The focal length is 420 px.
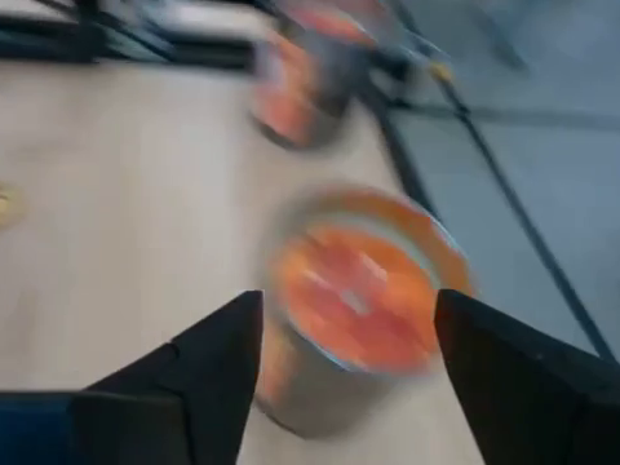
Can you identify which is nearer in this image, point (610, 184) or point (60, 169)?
point (60, 169)

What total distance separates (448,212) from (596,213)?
2.620 feet

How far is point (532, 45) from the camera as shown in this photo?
2.970 metres

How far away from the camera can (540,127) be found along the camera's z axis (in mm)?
2348

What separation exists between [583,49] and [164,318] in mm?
3772

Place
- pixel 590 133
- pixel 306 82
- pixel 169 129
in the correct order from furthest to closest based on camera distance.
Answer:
pixel 590 133
pixel 169 129
pixel 306 82

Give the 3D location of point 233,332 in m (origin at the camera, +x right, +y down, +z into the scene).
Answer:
(-0.015, 0.019, 0.079)

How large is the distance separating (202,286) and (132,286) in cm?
6.1

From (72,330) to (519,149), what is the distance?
2293mm

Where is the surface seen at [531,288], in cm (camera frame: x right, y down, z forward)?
(84.7, 21.5, 160.0)

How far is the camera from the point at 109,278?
371mm

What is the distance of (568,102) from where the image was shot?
101.41 inches

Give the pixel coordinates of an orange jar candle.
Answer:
(364, 297)

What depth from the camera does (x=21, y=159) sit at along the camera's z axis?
426mm

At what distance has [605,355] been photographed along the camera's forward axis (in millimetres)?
1488

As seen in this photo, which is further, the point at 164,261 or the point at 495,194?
the point at 495,194

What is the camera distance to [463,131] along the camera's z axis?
2156mm

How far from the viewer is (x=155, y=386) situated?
5.8 centimetres
